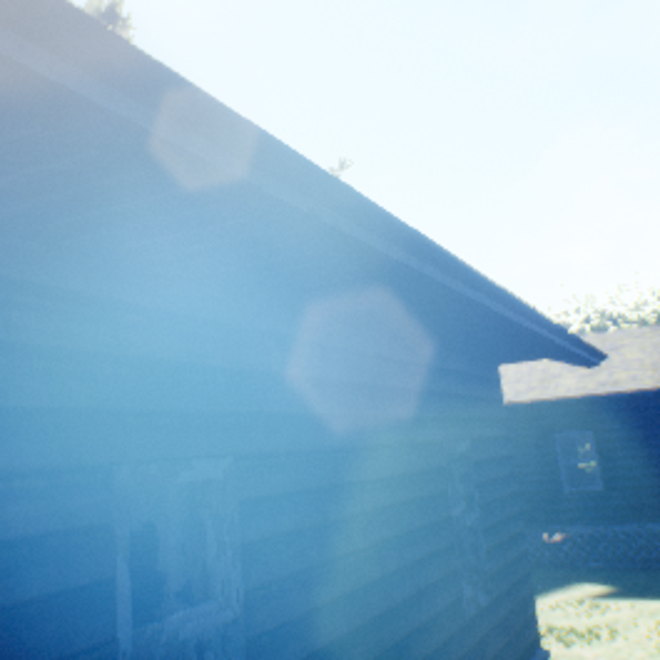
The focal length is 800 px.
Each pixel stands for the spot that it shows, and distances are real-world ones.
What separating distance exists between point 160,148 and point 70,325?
1543 millimetres

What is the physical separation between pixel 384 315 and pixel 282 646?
2.39 metres

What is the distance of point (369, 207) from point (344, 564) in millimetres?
3194

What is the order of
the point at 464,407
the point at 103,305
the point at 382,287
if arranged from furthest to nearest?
1. the point at 464,407
2. the point at 382,287
3. the point at 103,305

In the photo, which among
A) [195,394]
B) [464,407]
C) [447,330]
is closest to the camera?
[195,394]

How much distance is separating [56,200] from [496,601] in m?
7.54

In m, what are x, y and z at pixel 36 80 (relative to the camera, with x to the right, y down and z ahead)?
(-0.64, -0.54, 1.63)

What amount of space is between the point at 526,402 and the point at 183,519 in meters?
12.7

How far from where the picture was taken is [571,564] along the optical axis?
76.3ft

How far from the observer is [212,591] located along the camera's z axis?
14.5 ft

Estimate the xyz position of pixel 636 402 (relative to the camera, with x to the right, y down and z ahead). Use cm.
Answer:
(823, 180, 2281)

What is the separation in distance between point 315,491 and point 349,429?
2.60 ft

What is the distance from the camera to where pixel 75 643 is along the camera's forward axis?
3.22 meters

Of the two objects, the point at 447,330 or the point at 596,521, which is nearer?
the point at 447,330

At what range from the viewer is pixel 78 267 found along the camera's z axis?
3.47 metres

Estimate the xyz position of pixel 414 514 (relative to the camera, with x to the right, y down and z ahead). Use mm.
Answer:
(681, 1508, 7056)

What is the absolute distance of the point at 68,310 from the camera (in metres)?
3.38

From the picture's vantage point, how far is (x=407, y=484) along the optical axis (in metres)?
7.00

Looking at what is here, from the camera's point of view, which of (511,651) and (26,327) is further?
(511,651)

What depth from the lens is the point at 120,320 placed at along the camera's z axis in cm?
370

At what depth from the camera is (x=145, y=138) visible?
199cm

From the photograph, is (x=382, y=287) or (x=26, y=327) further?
(x=382, y=287)

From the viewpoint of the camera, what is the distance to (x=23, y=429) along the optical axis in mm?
3074
